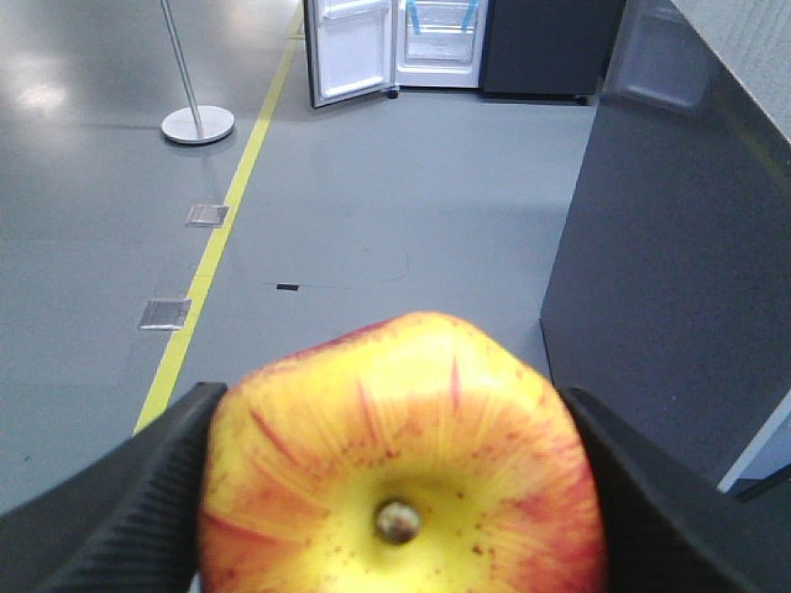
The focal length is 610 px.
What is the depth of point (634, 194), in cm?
104.1
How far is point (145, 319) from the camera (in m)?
1.662
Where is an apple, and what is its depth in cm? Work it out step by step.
Location: (397, 457)
Opposite edges: (208, 452), (585, 452)
Span in the image = 585 - 208 = 377 px
True span ≈ 5.7 cm
Depth = focal length × true span / span in the image = 610 × 5.7 / 377 = 9.2 cm
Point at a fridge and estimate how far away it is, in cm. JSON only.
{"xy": [368, 46], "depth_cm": 241.5}
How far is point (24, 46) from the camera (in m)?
2.980
